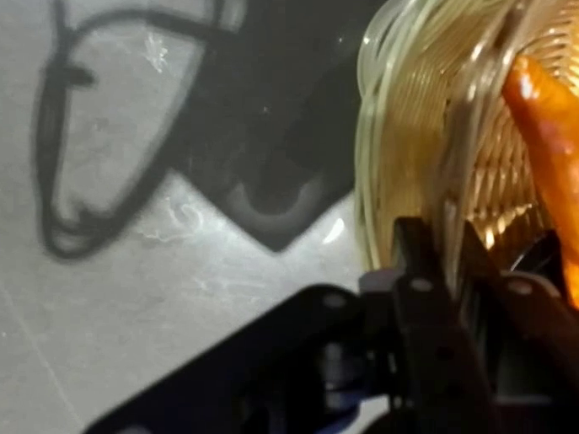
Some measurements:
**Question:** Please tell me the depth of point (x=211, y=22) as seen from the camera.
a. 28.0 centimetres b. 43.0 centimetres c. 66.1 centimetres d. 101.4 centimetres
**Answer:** a

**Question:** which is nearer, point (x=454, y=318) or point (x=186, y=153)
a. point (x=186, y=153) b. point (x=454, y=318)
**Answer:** b

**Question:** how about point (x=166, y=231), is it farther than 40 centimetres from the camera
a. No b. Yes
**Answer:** a

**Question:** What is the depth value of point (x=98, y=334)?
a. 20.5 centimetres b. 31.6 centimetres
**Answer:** b

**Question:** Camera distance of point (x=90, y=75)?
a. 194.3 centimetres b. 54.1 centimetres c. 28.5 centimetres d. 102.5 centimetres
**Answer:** c

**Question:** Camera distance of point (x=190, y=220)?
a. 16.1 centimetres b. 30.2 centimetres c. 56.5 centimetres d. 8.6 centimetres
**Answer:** b

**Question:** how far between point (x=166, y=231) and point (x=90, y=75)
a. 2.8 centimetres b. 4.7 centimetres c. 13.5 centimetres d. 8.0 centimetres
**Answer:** d

